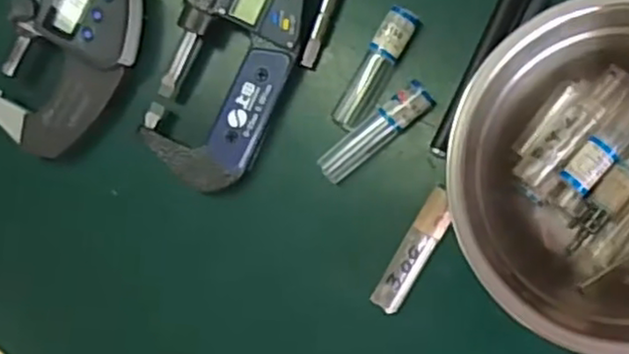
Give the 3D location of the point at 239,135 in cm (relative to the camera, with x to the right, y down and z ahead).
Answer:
(-3.2, -1.8, 31.0)

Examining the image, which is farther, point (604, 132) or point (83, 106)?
point (83, 106)

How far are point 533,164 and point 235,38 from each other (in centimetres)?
15.0

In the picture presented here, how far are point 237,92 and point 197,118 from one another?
32 millimetres

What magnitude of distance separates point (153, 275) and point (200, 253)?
0.077ft

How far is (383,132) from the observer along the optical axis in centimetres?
30.8

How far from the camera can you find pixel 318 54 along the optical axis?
31.4 cm

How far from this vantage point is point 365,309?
30.9 cm

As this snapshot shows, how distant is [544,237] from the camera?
286 millimetres

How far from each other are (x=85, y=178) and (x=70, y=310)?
0.198 feet

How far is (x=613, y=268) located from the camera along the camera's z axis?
274 mm

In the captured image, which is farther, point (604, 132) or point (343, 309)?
point (343, 309)

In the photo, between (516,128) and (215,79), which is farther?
(215,79)

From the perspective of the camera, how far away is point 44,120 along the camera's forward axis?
13.01 inches

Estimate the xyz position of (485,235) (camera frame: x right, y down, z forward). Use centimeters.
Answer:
(6.4, 2.2, 25.9)

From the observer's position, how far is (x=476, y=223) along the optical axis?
0.258 metres

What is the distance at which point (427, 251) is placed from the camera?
0.291 meters

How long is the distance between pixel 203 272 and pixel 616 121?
191 mm

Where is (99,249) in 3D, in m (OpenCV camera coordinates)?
(-0.097, 0.033, 0.334)

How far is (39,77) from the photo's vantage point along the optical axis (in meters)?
0.349

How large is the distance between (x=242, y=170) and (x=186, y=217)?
3.7 centimetres
